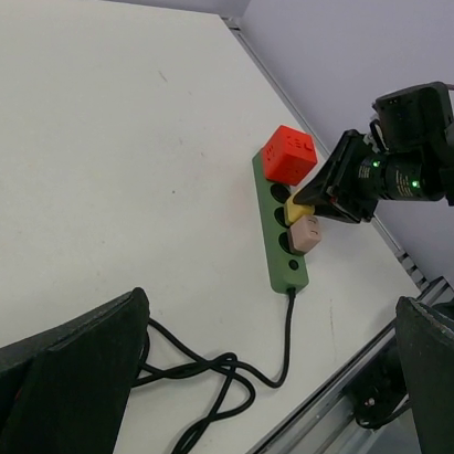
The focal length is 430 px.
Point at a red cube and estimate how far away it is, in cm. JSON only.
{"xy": [287, 152], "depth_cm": 61.2}
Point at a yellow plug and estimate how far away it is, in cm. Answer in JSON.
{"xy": [295, 211], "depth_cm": 60.8}
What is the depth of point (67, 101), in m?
0.561
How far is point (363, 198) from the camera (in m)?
0.539
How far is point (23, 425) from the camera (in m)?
0.080
